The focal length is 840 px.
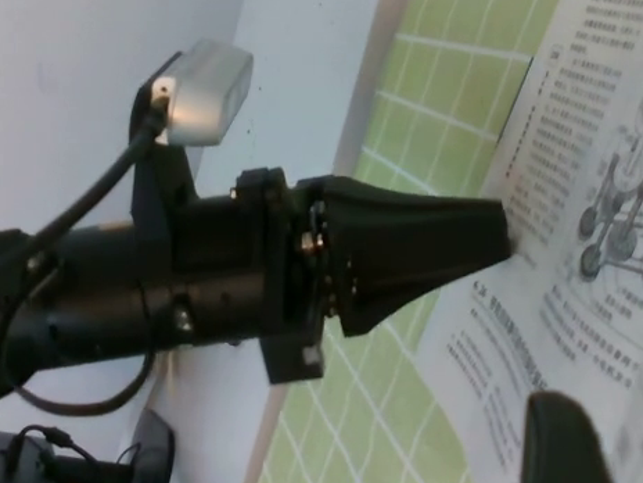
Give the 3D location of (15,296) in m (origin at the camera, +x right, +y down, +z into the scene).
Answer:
(-0.118, 0.021, 0.334)

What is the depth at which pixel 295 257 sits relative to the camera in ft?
1.058

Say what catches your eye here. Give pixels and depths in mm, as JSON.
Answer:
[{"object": "valve-like drawing", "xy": [618, 210], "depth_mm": 266}]

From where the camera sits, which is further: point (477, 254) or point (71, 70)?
point (71, 70)

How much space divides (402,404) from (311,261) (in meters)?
0.139

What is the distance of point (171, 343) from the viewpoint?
0.333m

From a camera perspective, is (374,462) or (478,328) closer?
(478,328)

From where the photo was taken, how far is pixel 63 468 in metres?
0.935

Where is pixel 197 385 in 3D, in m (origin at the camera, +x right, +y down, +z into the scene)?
(-0.129, 0.150, 0.893)

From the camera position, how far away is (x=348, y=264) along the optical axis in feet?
1.080

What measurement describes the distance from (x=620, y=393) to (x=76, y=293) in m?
0.203

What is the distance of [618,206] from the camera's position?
0.877 feet

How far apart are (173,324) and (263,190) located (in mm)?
62

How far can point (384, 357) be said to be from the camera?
1.534 ft

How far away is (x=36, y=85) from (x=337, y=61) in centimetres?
70.1

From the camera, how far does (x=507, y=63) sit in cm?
41.8

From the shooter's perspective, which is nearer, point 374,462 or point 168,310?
point 168,310

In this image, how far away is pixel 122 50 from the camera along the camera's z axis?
4.177 feet
